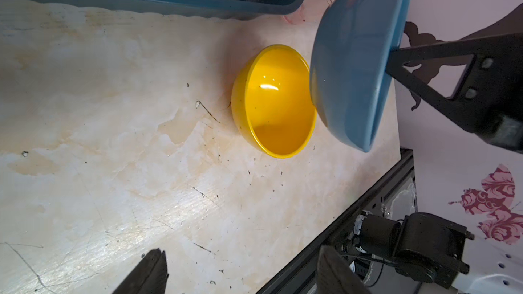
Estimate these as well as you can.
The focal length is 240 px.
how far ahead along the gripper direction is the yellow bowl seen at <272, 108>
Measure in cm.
22.0
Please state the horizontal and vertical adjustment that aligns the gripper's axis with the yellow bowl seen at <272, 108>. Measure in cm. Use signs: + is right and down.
+4.8, +3.2
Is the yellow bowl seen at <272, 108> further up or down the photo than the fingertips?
up
